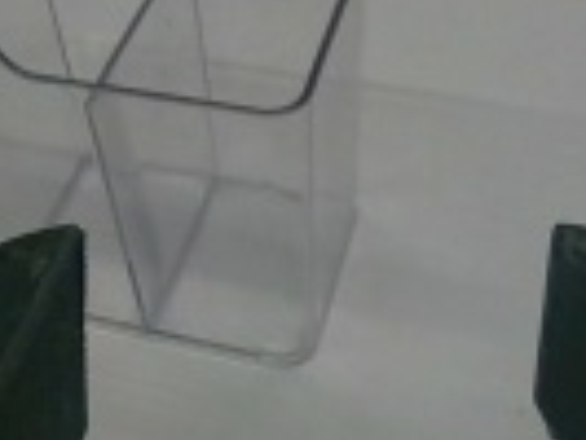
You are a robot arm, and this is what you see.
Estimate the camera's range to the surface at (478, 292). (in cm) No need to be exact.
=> The depth is 25 cm.
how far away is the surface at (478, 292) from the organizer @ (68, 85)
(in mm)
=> I'd say 126 mm.
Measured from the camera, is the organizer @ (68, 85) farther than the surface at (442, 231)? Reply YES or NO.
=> NO
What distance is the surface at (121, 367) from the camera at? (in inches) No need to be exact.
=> 9 in or so.
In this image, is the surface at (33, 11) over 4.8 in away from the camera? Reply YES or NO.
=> YES
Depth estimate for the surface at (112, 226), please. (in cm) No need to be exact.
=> About 21 cm from the camera.
